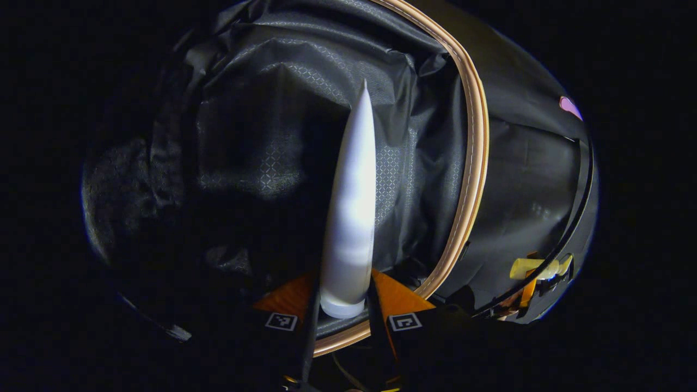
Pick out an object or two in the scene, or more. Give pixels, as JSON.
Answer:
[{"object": "tapered tube", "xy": [352, 207]}, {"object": "open suitcase", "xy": [474, 164]}]

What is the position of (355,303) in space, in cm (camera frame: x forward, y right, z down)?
(10.1, 0.5, 8.5)

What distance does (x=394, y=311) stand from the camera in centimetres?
7.1

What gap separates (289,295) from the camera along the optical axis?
8.5cm

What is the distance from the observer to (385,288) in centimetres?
10.0

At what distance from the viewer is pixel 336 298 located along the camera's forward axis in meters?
0.100

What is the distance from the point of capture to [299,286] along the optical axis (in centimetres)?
9.8

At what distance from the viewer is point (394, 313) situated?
0.068 m

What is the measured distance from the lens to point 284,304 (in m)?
0.073

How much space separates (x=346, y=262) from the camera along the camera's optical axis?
3.90 inches
